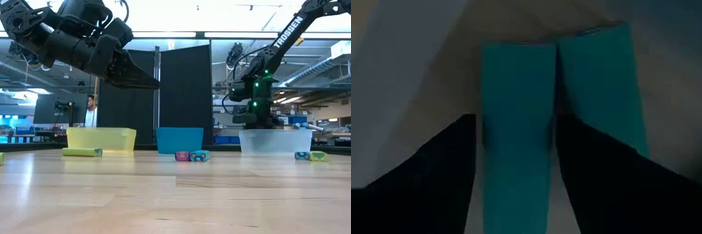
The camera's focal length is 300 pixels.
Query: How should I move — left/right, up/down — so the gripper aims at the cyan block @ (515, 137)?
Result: To face the cyan block @ (515, 137) head-on, the hand should translate 0.1 centimeters left and 0.1 centimeters down.
